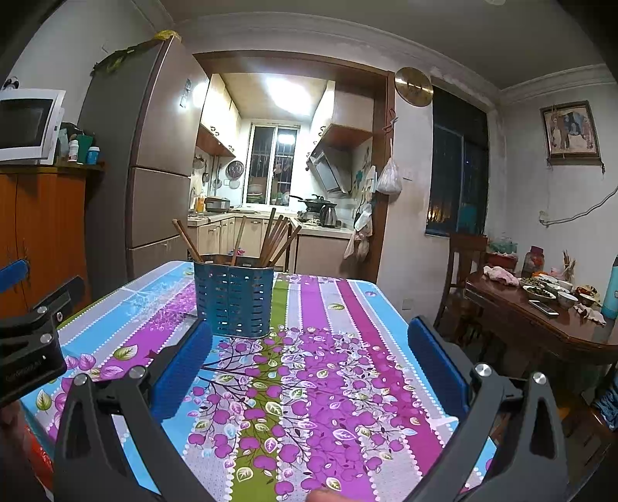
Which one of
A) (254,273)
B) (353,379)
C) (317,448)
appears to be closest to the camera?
(317,448)

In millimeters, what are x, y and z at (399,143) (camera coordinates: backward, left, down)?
(-1502, -647, -814)

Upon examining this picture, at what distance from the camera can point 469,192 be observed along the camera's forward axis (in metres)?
1.782

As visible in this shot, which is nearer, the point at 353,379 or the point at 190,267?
the point at 353,379

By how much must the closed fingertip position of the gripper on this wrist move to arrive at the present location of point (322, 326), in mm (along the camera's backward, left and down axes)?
(-377, -25, 119)

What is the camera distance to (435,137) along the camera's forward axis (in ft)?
5.216

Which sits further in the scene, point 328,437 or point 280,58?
point 280,58

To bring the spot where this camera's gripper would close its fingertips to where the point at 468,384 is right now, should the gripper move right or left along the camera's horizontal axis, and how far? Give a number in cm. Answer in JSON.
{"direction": "right", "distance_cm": 5.3}

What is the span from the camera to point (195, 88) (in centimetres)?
101.4

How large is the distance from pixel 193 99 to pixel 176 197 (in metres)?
0.599

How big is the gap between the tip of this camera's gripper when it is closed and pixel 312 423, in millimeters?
212

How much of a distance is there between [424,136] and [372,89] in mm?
629

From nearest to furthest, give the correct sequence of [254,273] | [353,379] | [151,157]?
1. [353,379]
2. [254,273]
3. [151,157]

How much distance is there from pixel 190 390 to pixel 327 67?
1988 mm

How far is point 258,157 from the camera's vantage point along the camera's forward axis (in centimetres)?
351.6

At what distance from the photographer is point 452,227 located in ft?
5.917

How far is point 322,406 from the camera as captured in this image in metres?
0.279

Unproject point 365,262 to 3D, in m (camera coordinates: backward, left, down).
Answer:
(-1.796, -0.427, 0.054)

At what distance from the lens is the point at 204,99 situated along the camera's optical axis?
1.179 meters

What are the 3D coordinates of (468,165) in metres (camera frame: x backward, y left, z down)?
(-1.718, -1.461, -0.835)

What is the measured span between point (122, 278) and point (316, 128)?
2545 millimetres

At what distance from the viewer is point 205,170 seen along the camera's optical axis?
9.894ft

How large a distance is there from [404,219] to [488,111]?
1693 mm

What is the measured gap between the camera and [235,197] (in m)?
3.500

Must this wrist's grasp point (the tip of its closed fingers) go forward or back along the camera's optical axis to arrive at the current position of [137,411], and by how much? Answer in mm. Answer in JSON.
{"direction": "back", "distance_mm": 85}

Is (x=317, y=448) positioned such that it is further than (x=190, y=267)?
No

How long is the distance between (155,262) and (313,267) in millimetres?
1223
